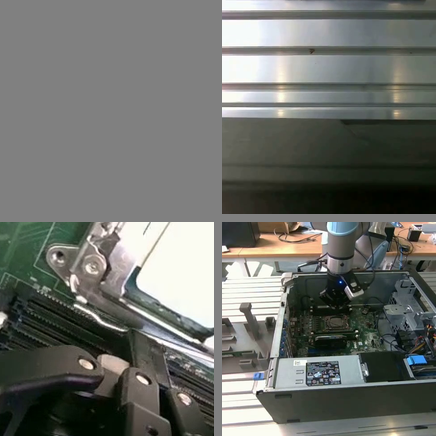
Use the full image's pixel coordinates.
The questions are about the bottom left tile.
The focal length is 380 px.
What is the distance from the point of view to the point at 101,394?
0.11 meters

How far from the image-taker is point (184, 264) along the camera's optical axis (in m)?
0.14

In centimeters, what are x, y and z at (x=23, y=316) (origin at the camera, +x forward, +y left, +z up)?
(15.3, 3.3, 0.5)

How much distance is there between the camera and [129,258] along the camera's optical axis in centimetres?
14.2

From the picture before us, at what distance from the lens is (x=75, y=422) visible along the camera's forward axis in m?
0.11

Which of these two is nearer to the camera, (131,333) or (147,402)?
(147,402)

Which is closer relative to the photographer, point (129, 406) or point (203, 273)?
point (129, 406)

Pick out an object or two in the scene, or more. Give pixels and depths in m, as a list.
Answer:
- cpu [212, 251]: 0.141 m

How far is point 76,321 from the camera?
15.7 centimetres

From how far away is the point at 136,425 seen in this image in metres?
0.09

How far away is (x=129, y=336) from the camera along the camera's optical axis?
155 millimetres

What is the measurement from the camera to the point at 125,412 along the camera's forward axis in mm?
98

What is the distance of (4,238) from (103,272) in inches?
1.54

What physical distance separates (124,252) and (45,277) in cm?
3.3

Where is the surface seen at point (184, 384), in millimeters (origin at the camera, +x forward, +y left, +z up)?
(171, -35, -25)

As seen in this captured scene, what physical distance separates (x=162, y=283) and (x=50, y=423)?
6.9cm

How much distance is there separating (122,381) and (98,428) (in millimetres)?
16

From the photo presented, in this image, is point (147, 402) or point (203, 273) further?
point (203, 273)
